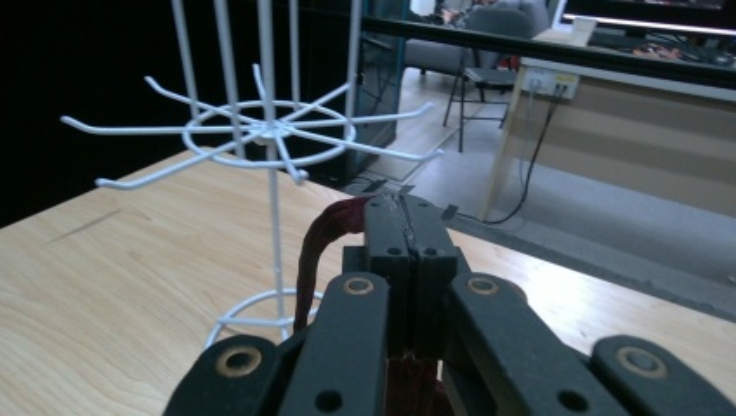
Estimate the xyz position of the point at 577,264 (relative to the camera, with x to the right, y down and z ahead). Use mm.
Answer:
(859, 233, 1538)

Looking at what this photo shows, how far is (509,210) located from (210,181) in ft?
5.175

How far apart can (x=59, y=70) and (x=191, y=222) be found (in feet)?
1.945

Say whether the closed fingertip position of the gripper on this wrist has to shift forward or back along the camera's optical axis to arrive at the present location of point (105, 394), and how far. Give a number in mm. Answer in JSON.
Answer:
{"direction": "forward", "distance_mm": 177}

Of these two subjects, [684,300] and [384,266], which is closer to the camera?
[384,266]

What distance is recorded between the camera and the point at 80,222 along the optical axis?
46.6 centimetres

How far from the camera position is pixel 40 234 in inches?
17.45

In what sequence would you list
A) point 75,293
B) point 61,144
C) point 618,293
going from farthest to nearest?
point 61,144, point 618,293, point 75,293

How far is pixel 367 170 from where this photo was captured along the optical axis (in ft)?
6.961

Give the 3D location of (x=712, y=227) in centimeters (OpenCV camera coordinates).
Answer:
(167.3, 9.9, 181.6)

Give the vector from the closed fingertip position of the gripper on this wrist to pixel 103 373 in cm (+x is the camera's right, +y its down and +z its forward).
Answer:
(-22.2, 12.8, 19.0)

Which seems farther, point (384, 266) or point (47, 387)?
point (47, 387)

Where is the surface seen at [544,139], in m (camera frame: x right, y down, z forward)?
(0.682, -0.263, 1.450)

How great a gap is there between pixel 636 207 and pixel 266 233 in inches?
83.44

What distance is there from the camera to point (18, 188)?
777 millimetres

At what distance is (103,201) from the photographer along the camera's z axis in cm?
50.7

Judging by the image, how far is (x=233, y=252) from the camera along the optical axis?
0.436m

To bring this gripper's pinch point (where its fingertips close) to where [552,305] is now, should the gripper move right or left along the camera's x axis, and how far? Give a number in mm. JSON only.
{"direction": "right", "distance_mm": 186}

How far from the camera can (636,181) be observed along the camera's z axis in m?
1.386

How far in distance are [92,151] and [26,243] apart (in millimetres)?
555

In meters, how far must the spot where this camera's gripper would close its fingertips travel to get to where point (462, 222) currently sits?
1.684

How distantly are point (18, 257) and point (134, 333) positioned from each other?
19.6 centimetres

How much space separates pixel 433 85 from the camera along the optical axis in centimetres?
360.1

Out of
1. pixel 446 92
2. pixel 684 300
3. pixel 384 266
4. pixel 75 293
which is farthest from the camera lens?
pixel 446 92

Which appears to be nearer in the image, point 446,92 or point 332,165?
point 332,165

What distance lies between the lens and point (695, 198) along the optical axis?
1328mm

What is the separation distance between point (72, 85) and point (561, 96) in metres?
1.426
